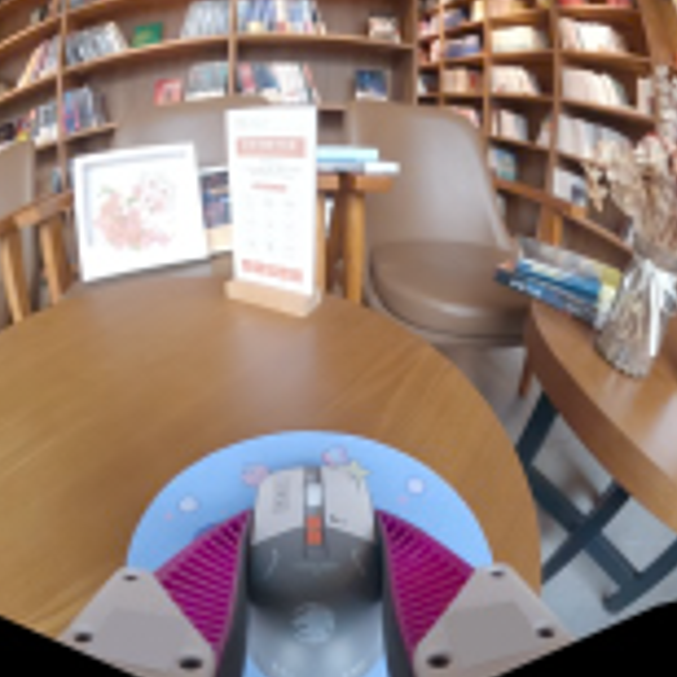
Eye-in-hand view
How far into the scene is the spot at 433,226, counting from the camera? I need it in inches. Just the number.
41.0
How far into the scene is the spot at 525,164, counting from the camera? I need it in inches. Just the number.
96.5
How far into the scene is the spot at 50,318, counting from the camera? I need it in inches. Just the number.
15.1
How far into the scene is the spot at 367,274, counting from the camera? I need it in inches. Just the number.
33.8
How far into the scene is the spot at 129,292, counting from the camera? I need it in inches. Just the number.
17.5
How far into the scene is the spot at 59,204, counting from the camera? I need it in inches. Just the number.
24.8
